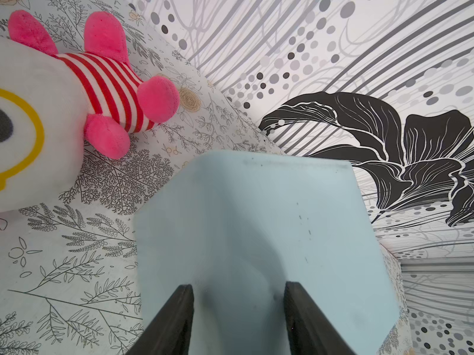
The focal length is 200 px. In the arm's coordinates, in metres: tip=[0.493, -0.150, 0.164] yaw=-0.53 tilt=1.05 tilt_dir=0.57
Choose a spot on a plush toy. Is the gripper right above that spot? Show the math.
Plush toy: at (33, 100)
Where the gripper would land: (236, 291)
Error right in the image ≈ -0.109 m
Error up in the image ≈ 0.107 m
Image right, in the arm's axes = (cos(yaw), sin(yaw)) = (cos(-0.53), sin(-0.53)) = (0.863, -0.506)
Image up, in the arm's axes = (-sin(yaw), cos(yaw)) = (0.506, 0.863)
Move = error right × image right + error up × image up = -0.109 × (0.863, -0.506) + 0.107 × (0.506, 0.863) = (-0.040, 0.147) m
Target = tip + move = (0.493, -0.150) + (-0.040, 0.147) = (0.453, -0.003) m
Length of the move = √((-0.040)² + 0.147²) = 0.152 m
Lined up (within 0.02 m)? 0.152 ≥ 0.02, so no
